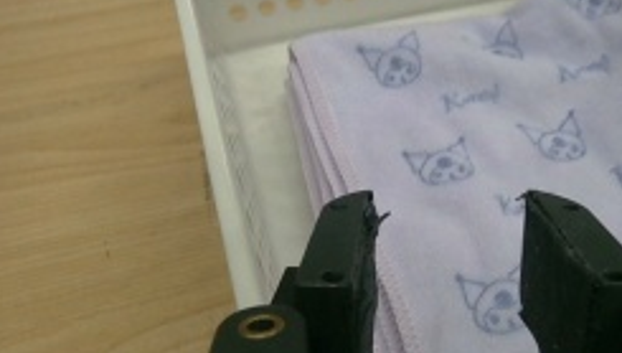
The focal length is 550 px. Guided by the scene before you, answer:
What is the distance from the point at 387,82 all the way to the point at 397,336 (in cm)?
11.7

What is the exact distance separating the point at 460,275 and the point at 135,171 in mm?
157

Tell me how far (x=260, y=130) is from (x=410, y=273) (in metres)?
0.12

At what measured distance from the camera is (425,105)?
9.19 inches

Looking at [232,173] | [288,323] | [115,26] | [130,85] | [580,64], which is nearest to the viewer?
[288,323]

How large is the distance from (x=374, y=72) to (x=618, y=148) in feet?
0.36

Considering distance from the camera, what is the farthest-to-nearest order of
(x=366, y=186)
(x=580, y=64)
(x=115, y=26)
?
(x=115, y=26) → (x=580, y=64) → (x=366, y=186)

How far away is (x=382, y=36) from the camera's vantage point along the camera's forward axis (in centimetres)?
25.2

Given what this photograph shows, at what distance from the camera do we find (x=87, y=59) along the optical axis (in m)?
0.32

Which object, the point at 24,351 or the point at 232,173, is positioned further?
the point at 24,351

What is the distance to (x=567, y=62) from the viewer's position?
9.24 inches

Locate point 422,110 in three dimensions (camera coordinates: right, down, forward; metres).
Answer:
(0.048, -0.028, 0.232)

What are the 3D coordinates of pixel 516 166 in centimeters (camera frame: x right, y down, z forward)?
(8.2, -0.4, 21.0)

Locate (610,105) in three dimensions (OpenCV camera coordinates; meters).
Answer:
(0.128, -0.031, 0.221)

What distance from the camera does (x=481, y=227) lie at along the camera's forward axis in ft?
0.63

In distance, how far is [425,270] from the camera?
18.4 cm

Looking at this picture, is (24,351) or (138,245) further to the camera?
(138,245)

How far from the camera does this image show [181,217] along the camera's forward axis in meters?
0.25

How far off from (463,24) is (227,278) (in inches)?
6.16

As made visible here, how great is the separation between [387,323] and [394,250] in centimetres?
2.7

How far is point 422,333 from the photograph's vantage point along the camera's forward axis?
169 millimetres

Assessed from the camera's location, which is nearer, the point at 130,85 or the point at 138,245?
the point at 138,245

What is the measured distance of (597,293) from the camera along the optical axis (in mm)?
67
